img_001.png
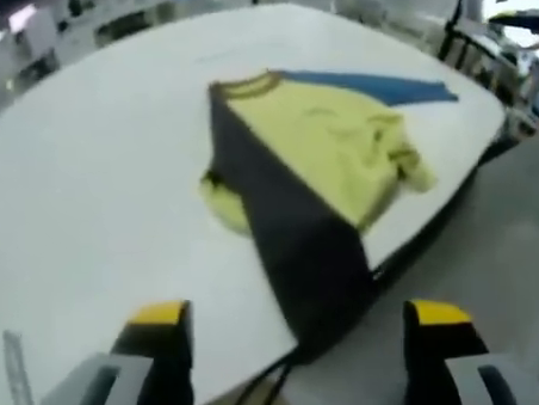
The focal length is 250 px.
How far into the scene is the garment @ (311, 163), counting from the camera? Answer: It's about 31.1 cm away.
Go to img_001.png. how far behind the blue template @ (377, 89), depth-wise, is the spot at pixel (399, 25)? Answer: 291.3 cm farther.
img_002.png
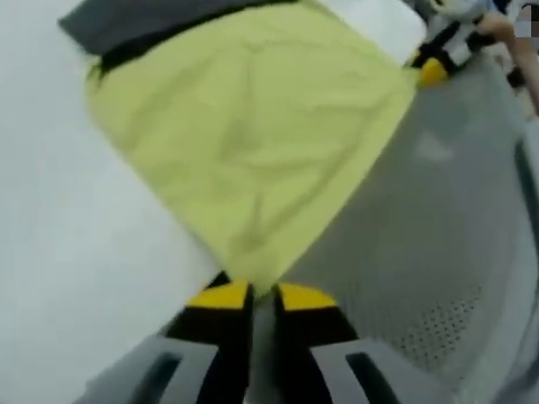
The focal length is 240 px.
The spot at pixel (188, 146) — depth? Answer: Estimated at 16.3 cm.
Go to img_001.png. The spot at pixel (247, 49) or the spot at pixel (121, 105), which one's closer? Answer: The spot at pixel (121, 105) is closest.
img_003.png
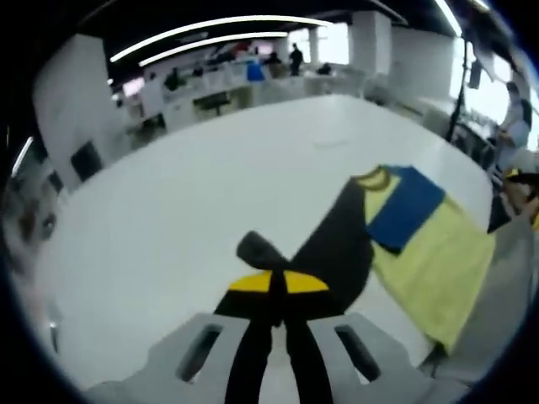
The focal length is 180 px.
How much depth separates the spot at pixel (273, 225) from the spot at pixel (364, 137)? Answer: Around 24.1 cm, I think.
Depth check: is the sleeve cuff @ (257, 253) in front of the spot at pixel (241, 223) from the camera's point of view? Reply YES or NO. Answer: YES
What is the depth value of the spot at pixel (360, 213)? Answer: It's roughly 33.3 cm from the lens.
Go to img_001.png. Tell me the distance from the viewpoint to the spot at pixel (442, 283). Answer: Looks like 22.1 cm.
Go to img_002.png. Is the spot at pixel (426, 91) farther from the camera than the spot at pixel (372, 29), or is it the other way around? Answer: I'd go with the spot at pixel (372, 29).
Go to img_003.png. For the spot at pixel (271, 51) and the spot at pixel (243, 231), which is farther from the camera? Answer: I think the spot at pixel (271, 51).
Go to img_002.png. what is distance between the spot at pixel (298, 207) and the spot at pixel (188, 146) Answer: They're about 9.2 cm apart.
